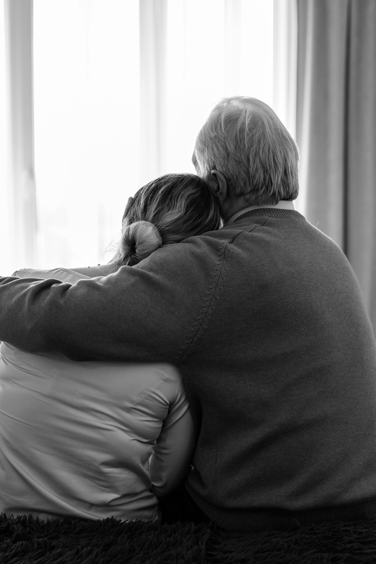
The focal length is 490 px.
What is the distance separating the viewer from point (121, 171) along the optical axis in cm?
242

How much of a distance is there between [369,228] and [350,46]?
95 cm

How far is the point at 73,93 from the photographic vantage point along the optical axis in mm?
2330

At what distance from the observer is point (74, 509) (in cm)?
86

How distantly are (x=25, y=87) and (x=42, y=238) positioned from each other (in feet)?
2.24

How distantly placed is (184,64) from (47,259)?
1.19 m

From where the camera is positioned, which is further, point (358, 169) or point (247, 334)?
point (358, 169)

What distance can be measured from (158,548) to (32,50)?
2202 millimetres

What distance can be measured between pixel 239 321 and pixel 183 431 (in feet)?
0.84

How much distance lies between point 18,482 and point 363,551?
0.58m

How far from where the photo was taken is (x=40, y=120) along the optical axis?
2.29m

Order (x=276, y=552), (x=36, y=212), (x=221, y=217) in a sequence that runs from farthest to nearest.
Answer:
(x=36, y=212) → (x=221, y=217) → (x=276, y=552)

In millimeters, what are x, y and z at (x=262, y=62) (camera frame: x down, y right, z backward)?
(-1172, 399, -2639)

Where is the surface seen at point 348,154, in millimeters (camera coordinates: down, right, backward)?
(-675, 854, -2615)

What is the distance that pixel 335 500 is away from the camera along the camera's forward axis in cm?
85

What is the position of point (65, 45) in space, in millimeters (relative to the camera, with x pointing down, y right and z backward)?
(-1105, -575, -2307)

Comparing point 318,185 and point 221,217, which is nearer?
point 221,217

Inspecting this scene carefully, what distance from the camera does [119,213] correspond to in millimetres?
2428

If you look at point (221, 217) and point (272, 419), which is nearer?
point (272, 419)

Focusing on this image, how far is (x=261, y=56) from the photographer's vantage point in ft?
8.66

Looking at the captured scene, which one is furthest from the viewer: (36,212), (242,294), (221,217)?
(36,212)

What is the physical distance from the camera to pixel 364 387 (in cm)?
92

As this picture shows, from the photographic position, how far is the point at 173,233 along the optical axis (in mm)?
1025
